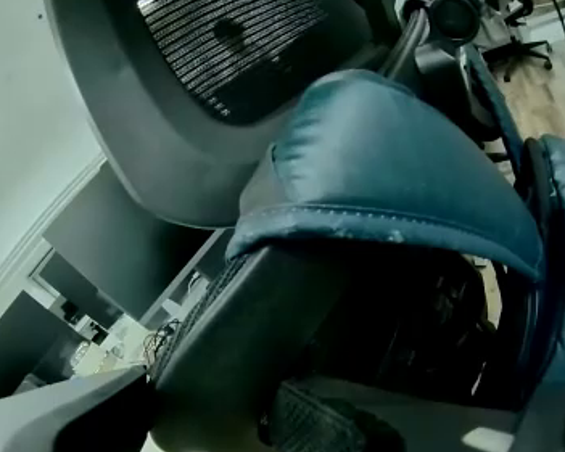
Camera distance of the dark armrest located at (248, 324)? Depth: 8 centimetres.
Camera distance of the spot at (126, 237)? Depth: 45 centimetres.
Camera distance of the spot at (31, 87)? Depth: 160 centimetres.
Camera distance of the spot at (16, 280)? Depth: 174 centimetres.
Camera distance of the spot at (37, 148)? Depth: 195 centimetres.
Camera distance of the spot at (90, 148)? Depth: 240 centimetres.
